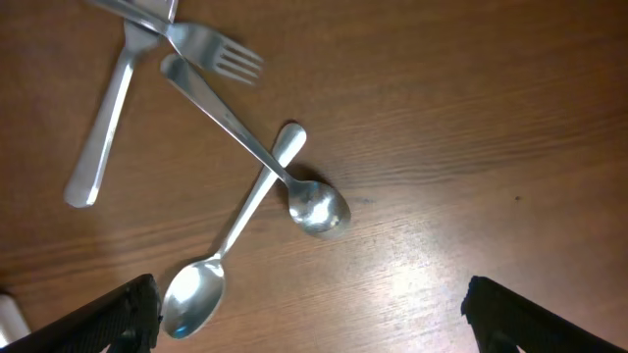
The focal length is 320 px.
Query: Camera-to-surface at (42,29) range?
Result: 8.1 inches
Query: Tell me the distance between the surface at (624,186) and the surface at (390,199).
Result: 9.6 inches
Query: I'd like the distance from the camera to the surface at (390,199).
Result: 10.8 inches
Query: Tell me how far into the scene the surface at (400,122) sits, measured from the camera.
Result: 10.2 inches
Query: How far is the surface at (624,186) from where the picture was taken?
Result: 12.2 inches
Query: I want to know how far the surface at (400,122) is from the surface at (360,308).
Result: 6.8 inches
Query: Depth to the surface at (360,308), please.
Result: 11.5 inches
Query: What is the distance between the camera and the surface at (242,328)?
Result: 11.0 inches
